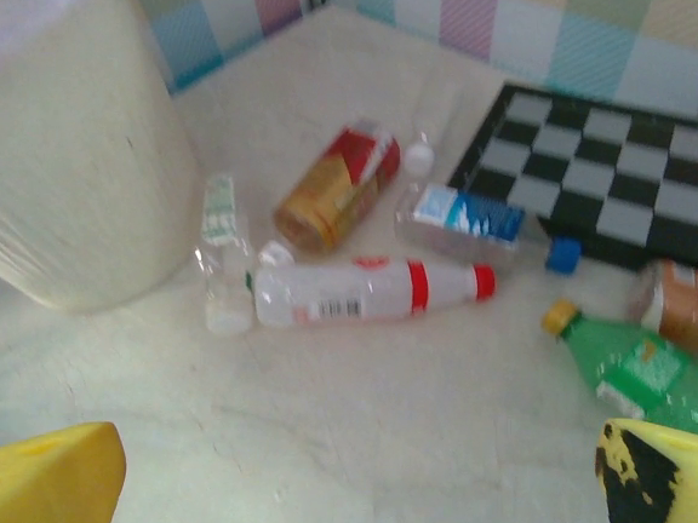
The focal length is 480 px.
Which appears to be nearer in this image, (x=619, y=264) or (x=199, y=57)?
(x=619, y=264)

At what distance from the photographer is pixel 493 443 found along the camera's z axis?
0.36 m

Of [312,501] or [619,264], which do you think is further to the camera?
[619,264]

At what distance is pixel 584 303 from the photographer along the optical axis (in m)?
0.41

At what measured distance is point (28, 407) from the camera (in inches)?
16.54

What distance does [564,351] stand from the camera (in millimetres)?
391

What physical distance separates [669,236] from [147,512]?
474 mm

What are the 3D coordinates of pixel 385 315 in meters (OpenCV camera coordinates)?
(0.032, 0.046, 0.407)

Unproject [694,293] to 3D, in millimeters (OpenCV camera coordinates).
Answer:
(251, 23, 341)

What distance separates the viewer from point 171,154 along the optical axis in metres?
0.42

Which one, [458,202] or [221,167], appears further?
[221,167]

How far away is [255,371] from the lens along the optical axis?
1.361ft

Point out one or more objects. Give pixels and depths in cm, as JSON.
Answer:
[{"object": "green label", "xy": [219, 207], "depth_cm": 45.0}, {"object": "blue label", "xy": [478, 223], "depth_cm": 41.2}, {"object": "yellow cap", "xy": [560, 317], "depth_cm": 36.3}, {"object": "red cap", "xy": [486, 282], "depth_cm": 40.8}, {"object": "red label", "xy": [338, 199], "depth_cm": 44.6}, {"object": "black-and-white checkerboard", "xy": [623, 180], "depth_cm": 43.8}]

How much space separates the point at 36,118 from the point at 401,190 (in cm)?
33.3

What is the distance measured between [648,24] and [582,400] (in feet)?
1.30

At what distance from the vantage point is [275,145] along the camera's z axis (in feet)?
1.93

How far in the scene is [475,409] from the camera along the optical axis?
1.221 ft

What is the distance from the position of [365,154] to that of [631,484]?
16.22 inches
